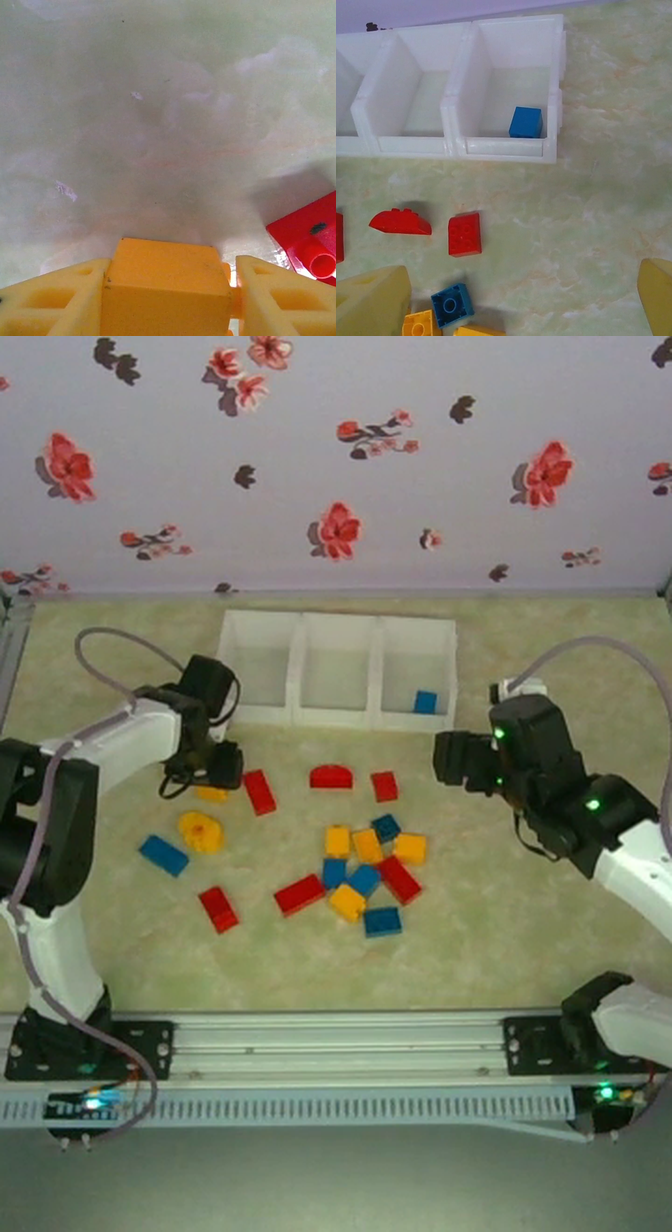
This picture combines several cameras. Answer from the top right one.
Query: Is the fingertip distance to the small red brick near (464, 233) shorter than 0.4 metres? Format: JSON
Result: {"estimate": true}
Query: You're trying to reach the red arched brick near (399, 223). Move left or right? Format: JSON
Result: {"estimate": "left"}
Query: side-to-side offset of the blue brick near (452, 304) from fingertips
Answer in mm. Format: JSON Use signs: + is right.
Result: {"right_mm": -69}
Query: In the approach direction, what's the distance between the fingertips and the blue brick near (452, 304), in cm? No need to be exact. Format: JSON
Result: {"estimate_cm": 12}
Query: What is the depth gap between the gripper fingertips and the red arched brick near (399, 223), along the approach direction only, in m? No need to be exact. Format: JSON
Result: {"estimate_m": 0.18}
